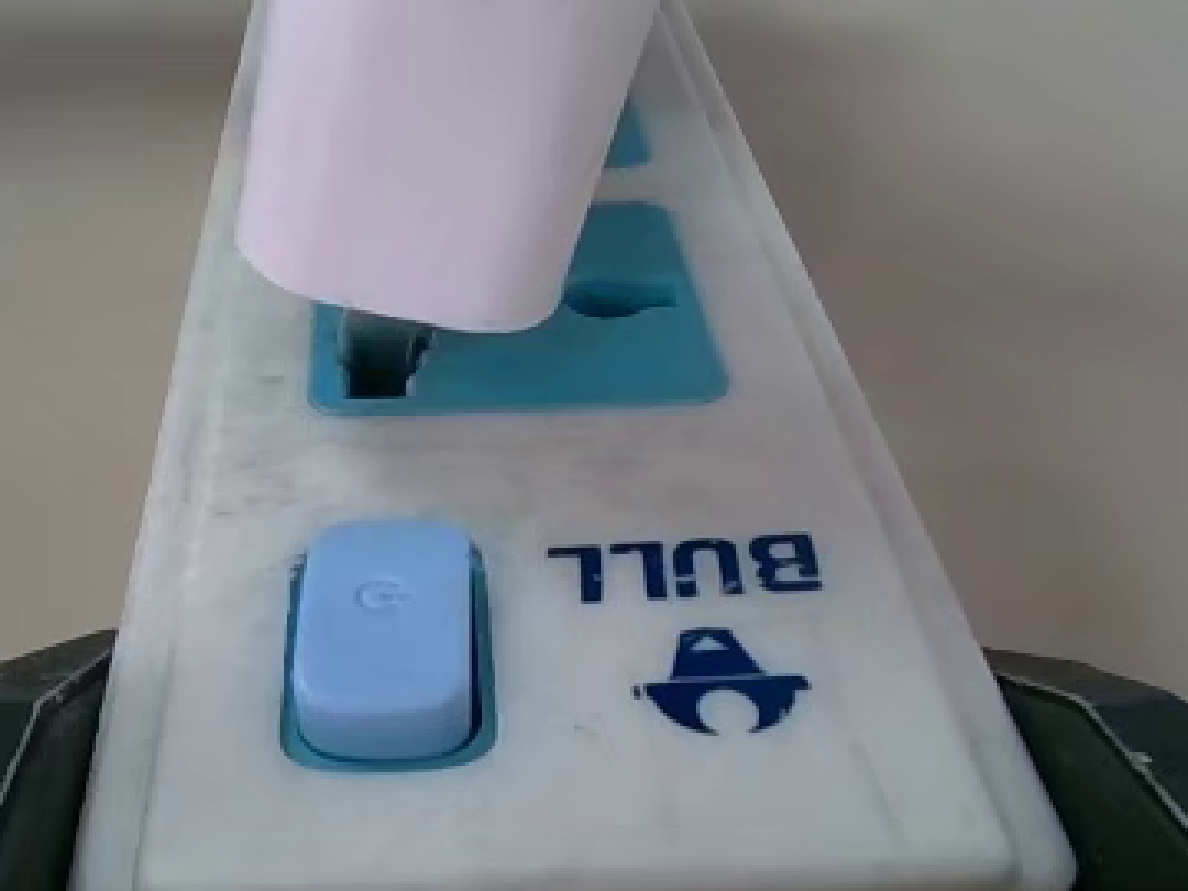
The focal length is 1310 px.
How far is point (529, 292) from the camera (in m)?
0.09
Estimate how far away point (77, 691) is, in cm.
8.0
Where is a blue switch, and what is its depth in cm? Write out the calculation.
Location: (387, 645)
Opposite edges: (295, 641), (473, 641)
Apparent size = 473 − 295 = 178 px
Physical size ≈ 1.0 cm
Distance from the camera = focal length × physical size ÷ apparent size = 1310 × 1.0 ÷ 178 = 7.4 cm
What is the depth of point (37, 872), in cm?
6.8
